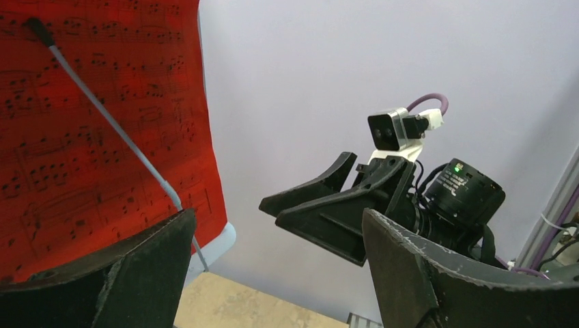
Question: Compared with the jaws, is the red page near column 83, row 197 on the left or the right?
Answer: Looks like left.

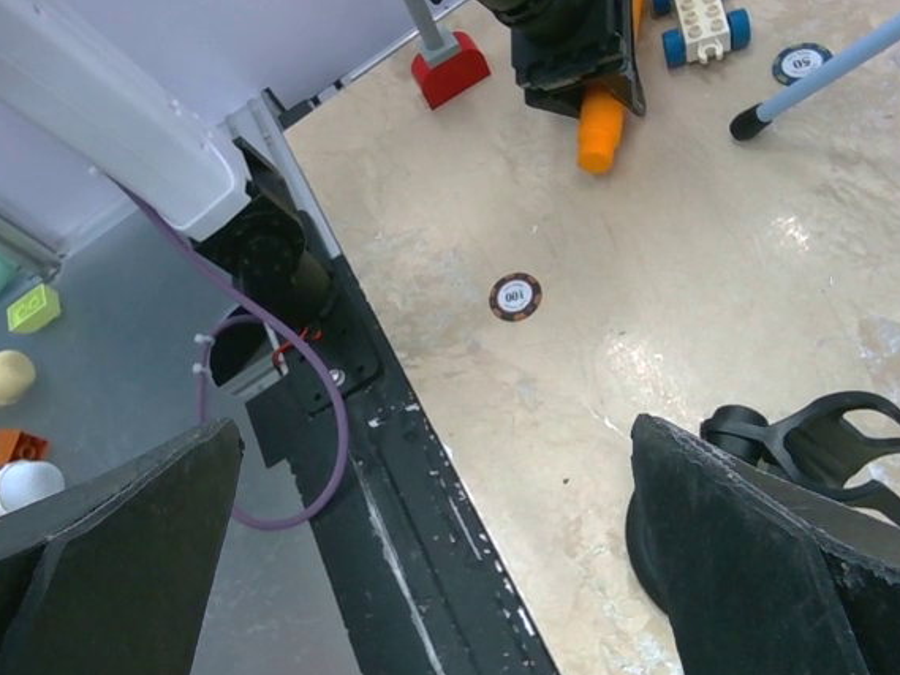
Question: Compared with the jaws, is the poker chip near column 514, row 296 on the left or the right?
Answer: Looks like right.

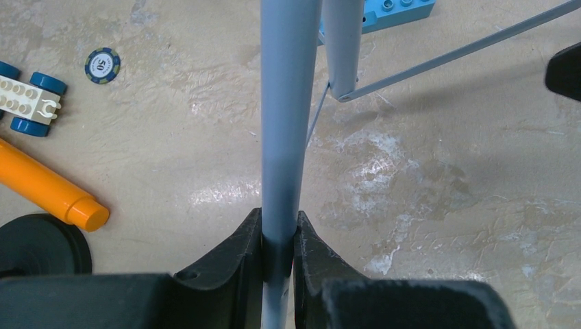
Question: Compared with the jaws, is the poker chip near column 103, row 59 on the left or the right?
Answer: Looks like left.

